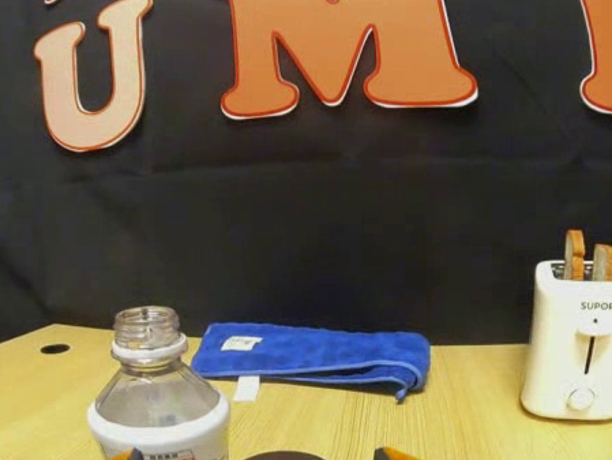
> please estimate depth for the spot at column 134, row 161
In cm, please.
around 62.8 cm
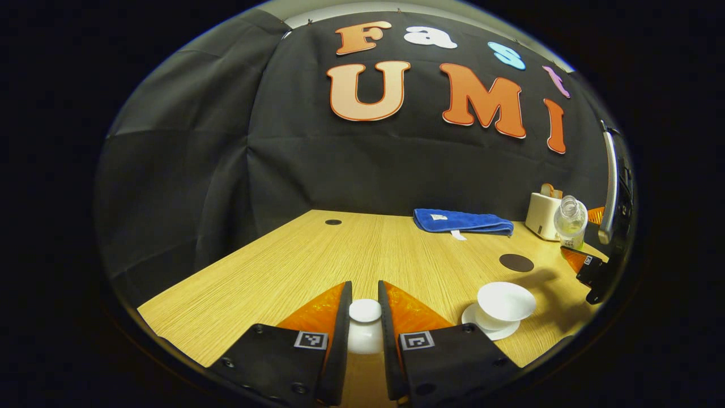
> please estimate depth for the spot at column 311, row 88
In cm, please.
around 55.2 cm
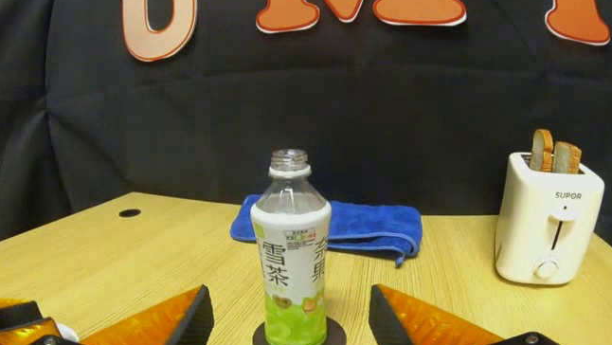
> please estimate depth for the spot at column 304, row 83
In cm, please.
around 46.6 cm
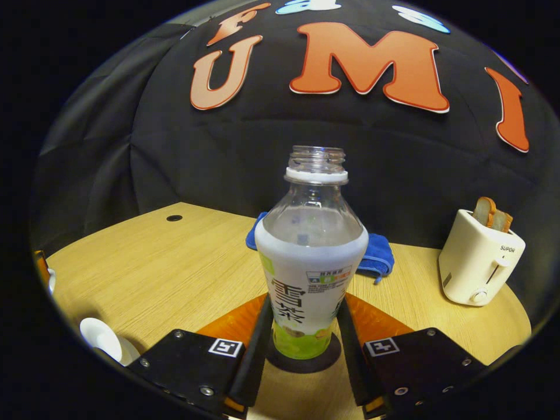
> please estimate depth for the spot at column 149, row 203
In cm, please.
around 59.0 cm
